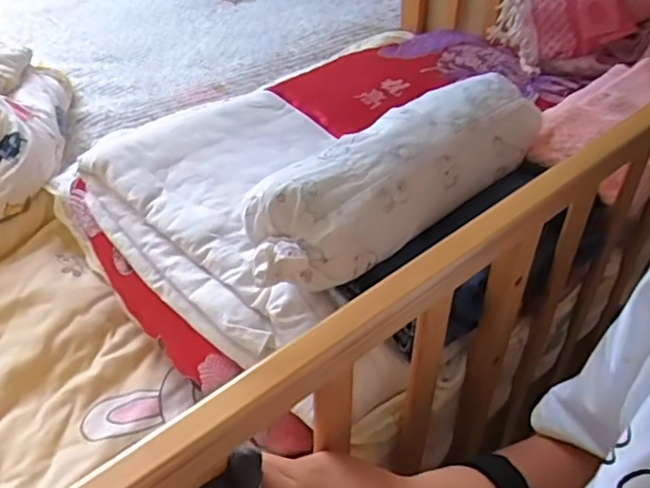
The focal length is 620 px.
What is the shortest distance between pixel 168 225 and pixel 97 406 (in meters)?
0.20

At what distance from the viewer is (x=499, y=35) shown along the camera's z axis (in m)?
0.92

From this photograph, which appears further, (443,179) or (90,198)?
(90,198)

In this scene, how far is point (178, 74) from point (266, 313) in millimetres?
761

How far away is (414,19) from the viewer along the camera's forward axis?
1.28m

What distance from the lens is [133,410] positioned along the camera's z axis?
25.32 inches

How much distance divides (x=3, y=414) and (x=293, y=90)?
51.7 centimetres

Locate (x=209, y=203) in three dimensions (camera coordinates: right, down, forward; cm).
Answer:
(-12.3, -4.3, 66.2)

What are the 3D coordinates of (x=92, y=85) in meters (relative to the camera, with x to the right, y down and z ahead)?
(-0.424, -0.289, 1.133)

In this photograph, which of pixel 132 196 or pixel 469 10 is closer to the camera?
pixel 132 196

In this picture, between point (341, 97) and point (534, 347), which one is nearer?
point (534, 347)

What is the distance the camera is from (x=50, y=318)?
71.0 centimetres

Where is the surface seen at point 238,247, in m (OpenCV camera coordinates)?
(-0.084, 0.004, 0.603)

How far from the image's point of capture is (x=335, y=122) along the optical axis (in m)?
0.80

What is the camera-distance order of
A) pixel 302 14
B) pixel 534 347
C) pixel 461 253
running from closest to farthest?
pixel 461 253 < pixel 534 347 < pixel 302 14

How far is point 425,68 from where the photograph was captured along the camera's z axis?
2.943ft

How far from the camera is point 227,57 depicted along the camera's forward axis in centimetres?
120.1

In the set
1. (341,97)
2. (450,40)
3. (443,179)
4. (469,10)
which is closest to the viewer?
(443,179)

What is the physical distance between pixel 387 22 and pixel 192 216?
932 mm

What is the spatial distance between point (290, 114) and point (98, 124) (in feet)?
1.33

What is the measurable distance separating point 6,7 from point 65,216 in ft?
2.56

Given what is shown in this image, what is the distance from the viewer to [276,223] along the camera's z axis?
0.50 metres

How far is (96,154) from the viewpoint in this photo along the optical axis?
712 millimetres
